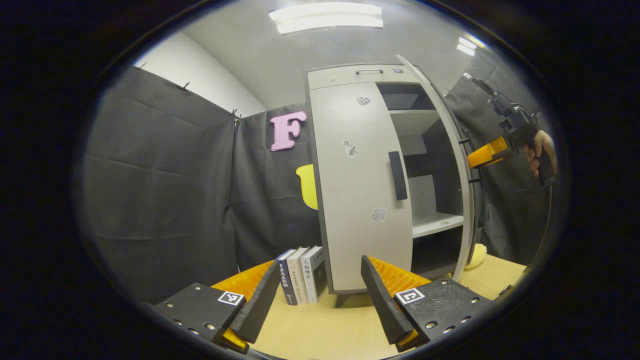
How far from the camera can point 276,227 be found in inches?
39.79

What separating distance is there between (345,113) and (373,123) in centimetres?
10.2

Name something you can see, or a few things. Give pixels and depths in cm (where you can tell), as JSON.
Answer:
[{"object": "shoe cabinet", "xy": [370, 79], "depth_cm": 48.2}, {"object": "wooden table", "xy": [320, 330]}]

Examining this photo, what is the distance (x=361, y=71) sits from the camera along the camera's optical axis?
491 millimetres

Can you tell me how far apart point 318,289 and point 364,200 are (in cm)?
48.1

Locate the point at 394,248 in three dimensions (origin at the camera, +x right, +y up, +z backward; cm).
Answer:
(22.1, -21.9, -39.3)

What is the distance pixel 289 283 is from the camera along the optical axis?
497 millimetres

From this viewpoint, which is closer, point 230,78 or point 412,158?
point 412,158

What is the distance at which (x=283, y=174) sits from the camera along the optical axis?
42.09 inches

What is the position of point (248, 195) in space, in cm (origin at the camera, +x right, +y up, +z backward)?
(-49.6, -10.8, -104.0)

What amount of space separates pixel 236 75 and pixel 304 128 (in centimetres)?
186.9

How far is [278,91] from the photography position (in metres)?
2.261

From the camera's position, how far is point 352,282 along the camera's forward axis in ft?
1.332

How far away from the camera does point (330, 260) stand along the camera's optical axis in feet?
1.418

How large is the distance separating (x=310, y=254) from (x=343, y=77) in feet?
2.637

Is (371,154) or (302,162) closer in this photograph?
(371,154)

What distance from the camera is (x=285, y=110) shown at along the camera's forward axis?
3.953 feet
